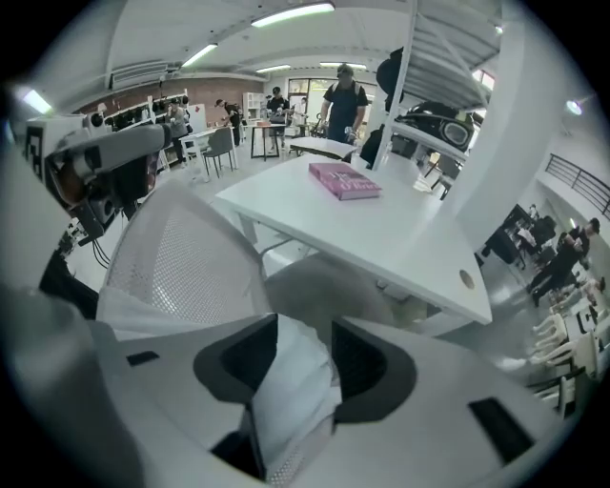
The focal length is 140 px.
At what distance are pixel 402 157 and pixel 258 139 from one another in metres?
3.976

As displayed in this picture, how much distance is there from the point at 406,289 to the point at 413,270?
43mm

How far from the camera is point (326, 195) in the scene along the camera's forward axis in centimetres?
41.7

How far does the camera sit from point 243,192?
1.318 ft

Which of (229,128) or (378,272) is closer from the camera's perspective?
(378,272)

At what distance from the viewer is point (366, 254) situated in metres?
0.282

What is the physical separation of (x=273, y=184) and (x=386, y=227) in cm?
36.7

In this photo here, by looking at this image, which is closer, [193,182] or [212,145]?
[212,145]

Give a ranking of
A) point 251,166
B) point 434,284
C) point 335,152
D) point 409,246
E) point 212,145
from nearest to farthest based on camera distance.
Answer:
point 434,284 < point 409,246 < point 335,152 < point 212,145 < point 251,166

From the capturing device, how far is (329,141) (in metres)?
1.631

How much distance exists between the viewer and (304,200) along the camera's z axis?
0.389m

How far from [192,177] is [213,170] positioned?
0.463 meters

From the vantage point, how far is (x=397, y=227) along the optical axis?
0.354m

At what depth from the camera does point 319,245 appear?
306mm

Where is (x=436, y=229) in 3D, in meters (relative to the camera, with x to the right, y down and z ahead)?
(0.424, -0.055, 0.380)

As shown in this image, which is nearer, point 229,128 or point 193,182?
point 229,128

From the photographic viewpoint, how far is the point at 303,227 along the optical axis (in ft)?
1.042

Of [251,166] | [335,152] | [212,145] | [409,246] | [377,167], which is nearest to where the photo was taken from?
[409,246]

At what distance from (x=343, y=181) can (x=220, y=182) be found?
7.944 feet

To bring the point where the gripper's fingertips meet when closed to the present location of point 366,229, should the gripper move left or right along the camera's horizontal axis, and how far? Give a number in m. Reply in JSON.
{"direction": "right", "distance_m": 0.150}

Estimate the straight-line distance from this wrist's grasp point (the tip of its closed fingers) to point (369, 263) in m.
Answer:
0.212

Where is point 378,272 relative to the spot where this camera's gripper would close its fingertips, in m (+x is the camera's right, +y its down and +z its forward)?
(0.151, 0.000, 0.164)

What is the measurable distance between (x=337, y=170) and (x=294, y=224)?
32.5 cm

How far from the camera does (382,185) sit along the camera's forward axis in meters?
0.535

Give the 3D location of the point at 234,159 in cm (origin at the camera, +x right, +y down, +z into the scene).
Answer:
(-138.0, -164.3, 233.4)

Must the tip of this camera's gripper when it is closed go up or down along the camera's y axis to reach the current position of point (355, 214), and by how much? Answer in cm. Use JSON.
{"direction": "up", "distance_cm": 13.5}

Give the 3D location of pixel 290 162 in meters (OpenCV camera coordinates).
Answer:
(-0.078, -0.380, 0.601)
